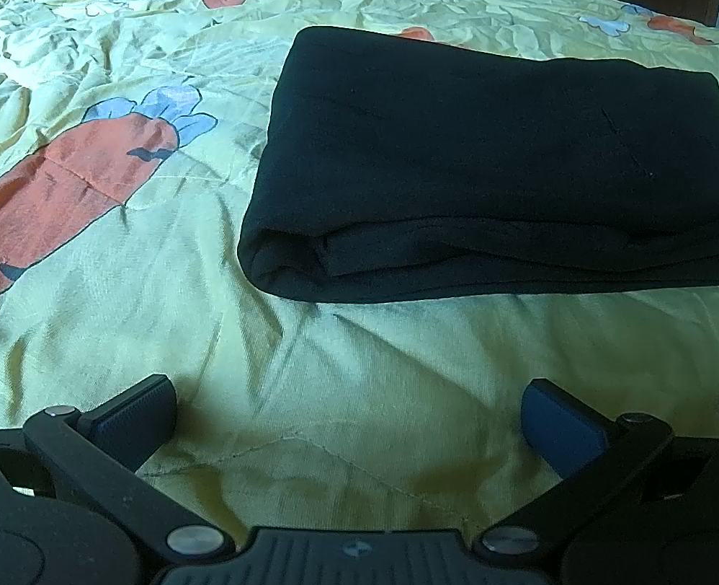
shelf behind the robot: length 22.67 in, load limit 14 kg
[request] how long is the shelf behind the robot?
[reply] 22.67 in
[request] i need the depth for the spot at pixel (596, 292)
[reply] 7.2in or so.
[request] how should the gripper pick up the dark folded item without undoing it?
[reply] pinch all the layers together, lift slowly
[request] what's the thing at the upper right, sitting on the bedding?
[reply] folded black cloth
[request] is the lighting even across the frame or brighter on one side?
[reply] brighter toward the upper left
